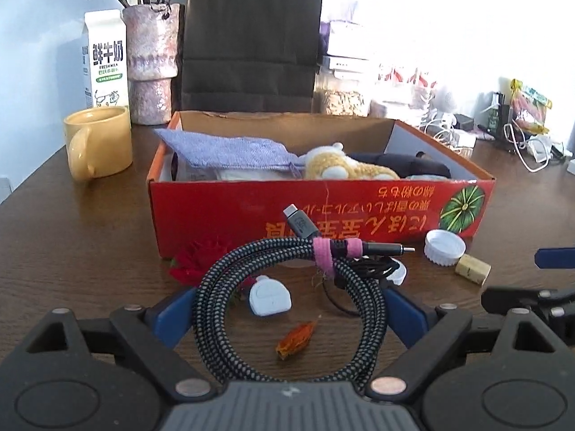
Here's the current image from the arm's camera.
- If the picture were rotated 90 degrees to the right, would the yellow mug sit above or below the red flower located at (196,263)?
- Above.
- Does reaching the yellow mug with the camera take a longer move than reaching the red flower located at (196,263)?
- Yes.
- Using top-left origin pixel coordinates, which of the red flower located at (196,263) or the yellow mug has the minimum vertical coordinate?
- The yellow mug.
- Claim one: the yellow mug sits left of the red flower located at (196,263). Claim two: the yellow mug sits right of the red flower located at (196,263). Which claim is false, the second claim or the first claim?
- The second claim.
